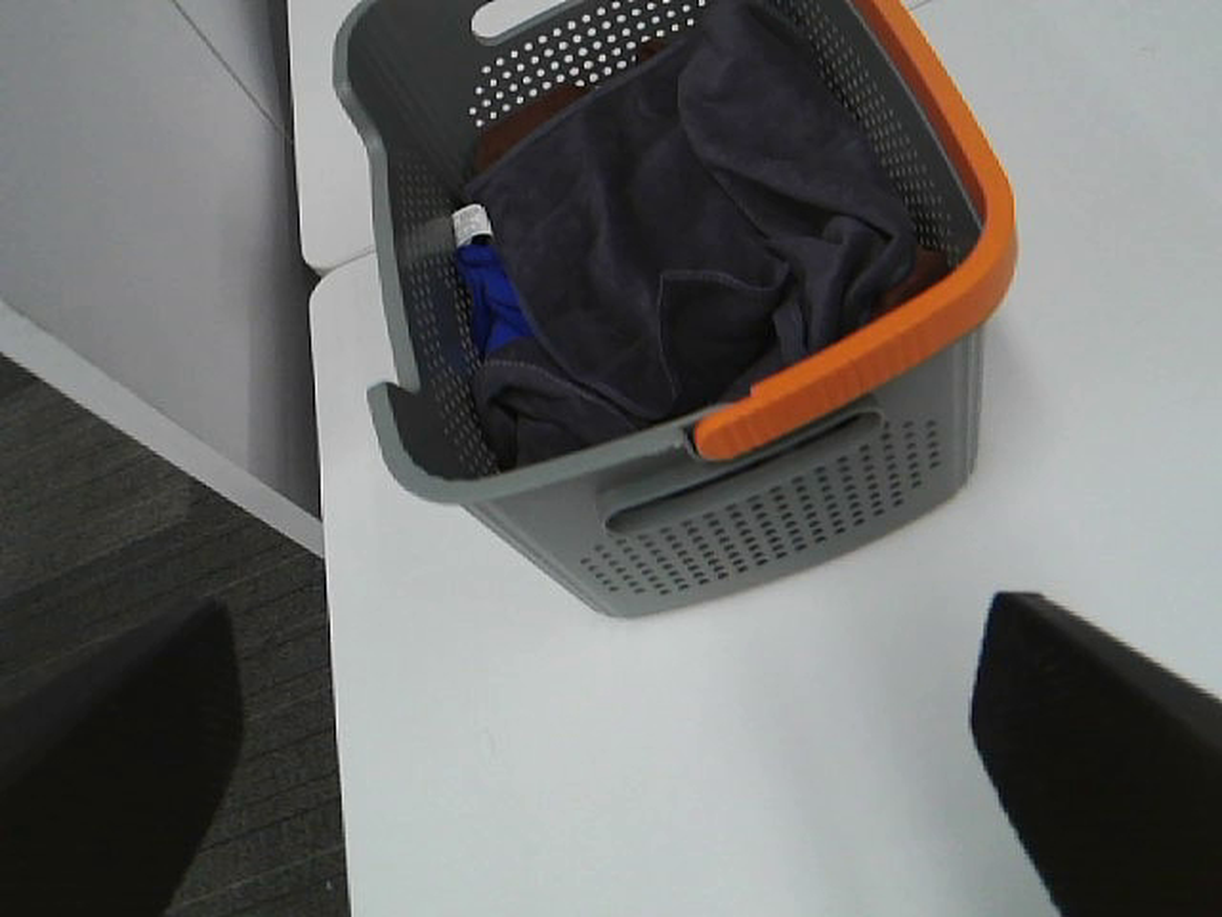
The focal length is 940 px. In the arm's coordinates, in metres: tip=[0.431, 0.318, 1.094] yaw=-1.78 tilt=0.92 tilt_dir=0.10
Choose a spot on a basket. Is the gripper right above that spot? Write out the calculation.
Basket: at (722, 497)
Going straight down, the gripper lands at: (889, 862)
Gap right in the image: about -0.037 m
Gap up in the image: about 0.127 m
Image right, in the arm's axes = (cos(yaw), sin(yaw)) = (cos(-1.78), sin(-1.78)) = (-0.208, -0.978)
Image up, in the arm's axes = (-sin(yaw), cos(yaw)) = (0.978, -0.208)
Move = gap right * image right + gap up * image up = -0.037 * (-0.208, -0.978) + 0.127 * (0.978, -0.208) = (0.132, 0.010) m
Target = tip + move = (0.431, 0.318) + (0.132, 0.010) = (0.563, 0.328) m
Distance to move = sqrt(0.132^2 + 0.010^2) = 0.132 m
Lined up (within 0.02 m)? 0.132 >= 0.02, so no
